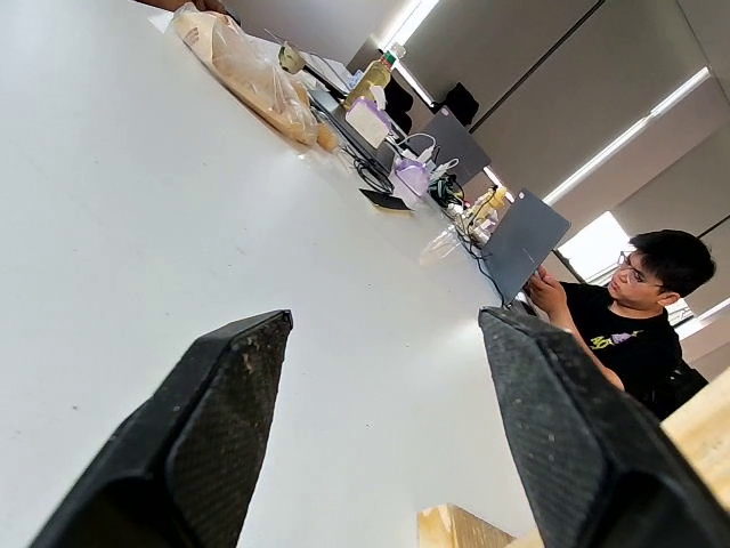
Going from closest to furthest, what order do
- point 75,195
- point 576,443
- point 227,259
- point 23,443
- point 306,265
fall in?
point 576,443, point 23,443, point 75,195, point 227,259, point 306,265

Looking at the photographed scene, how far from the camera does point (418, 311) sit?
40.9 cm

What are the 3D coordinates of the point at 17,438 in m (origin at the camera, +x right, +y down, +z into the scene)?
(-0.110, 0.044, 0.104)

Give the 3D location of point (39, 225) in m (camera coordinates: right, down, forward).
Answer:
(-0.149, -0.032, 0.152)

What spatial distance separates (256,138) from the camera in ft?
1.271

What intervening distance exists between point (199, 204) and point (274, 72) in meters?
0.317

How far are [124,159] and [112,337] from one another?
0.444 ft

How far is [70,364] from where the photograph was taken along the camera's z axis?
128mm

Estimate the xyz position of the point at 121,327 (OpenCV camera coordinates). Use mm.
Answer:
(-111, 13, 151)

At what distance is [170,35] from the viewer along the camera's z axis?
399 millimetres

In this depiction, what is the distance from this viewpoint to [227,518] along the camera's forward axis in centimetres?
6.5

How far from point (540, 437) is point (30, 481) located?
141mm

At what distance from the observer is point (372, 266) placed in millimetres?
396

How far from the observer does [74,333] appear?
13.5 cm

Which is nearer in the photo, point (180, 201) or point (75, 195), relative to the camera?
point (75, 195)

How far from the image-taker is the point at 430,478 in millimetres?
232

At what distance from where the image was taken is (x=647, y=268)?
1020 millimetres

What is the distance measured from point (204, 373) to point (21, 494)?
9.0 cm

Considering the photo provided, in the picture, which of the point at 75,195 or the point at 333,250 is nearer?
the point at 75,195

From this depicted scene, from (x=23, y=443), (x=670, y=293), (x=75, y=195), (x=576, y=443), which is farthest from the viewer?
(x=670, y=293)

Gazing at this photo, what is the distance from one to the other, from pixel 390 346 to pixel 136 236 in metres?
0.201

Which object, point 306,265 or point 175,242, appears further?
point 306,265
